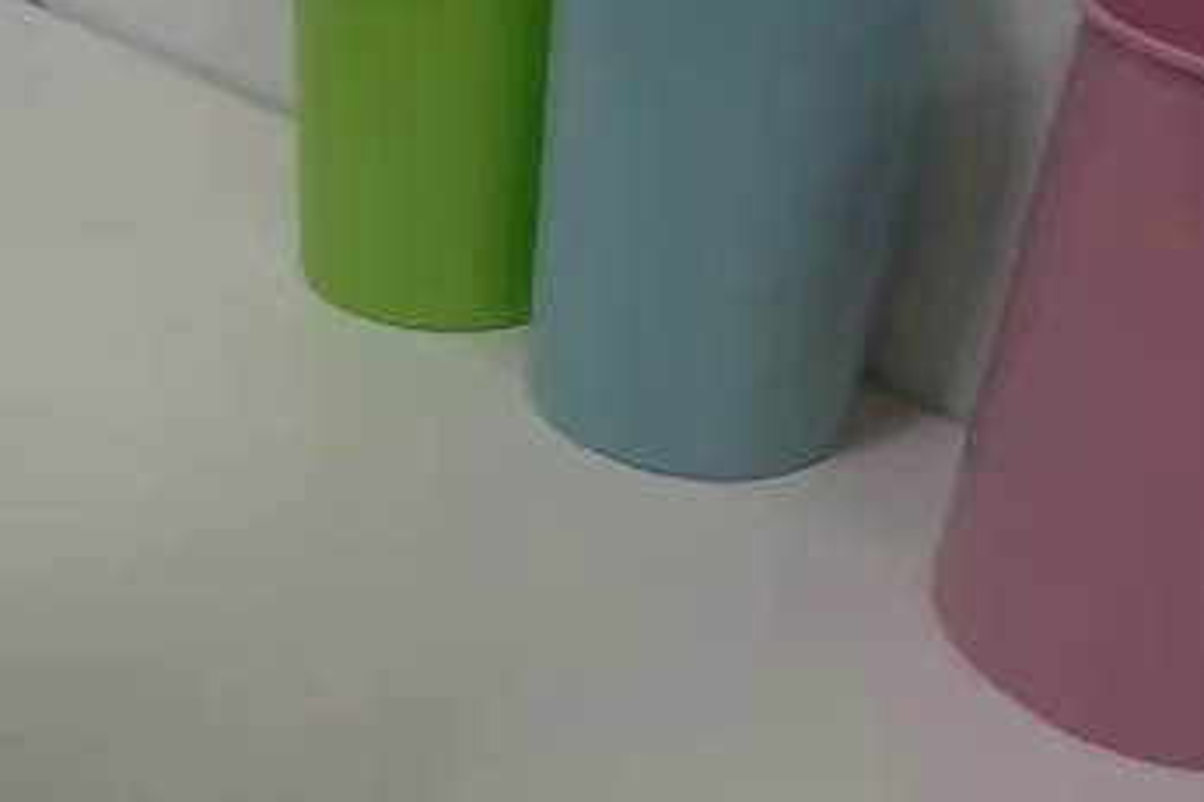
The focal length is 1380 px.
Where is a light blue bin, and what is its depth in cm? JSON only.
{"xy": [733, 96], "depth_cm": 49.7}
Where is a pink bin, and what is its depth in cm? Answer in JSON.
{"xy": [1135, 509], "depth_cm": 42.4}
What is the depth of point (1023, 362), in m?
0.452
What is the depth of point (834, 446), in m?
0.615
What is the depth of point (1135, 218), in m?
0.395
